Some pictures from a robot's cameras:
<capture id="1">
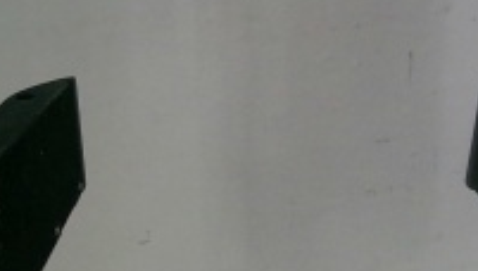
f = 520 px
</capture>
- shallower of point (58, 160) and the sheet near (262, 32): Point (58, 160).
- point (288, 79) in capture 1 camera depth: 24.0 cm.
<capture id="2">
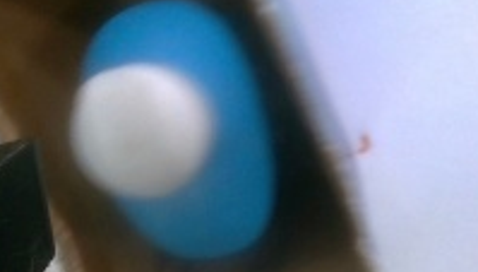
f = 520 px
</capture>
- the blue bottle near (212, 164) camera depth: 13.6 cm.
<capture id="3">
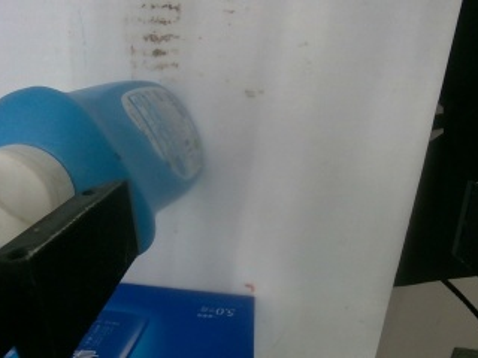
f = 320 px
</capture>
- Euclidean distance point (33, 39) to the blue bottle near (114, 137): 20.0 cm.
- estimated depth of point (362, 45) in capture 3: 25.8 cm.
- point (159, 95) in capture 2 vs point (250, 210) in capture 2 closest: Point (159, 95) in capture 2.
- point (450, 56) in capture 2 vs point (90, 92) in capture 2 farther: Point (450, 56) in capture 2.
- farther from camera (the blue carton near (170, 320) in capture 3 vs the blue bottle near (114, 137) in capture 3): The blue carton.
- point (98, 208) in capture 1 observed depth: 25.4 cm.
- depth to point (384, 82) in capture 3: 26.4 cm.
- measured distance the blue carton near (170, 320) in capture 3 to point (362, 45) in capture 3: 28.5 cm.
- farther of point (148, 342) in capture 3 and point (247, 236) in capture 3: Point (247, 236) in capture 3.
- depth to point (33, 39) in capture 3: 27.4 cm.
